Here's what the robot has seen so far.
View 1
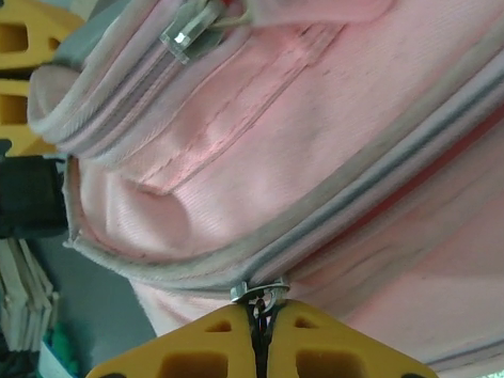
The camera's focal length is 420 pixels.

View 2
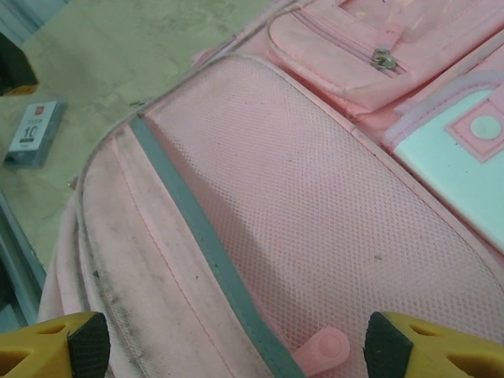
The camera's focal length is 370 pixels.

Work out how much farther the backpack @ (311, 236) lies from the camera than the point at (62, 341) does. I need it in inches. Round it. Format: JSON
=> {"value_in": 4}
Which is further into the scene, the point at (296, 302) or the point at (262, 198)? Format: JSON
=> {"value": "point at (262, 198)"}
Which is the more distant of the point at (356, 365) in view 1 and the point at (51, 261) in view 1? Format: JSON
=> {"value": "point at (51, 261) in view 1"}
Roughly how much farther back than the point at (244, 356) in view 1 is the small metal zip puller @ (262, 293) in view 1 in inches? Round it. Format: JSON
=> {"value_in": 1}
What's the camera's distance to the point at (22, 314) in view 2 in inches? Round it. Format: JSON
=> {"value_in": 13}
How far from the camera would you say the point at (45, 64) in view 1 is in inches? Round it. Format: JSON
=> {"value_in": 5}
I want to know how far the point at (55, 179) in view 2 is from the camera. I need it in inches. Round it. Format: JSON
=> {"value_in": 15}
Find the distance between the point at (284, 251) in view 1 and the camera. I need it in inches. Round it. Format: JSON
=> {"value_in": 4}
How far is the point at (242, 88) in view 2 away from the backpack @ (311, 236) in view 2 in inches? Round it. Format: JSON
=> {"value_in": 4}
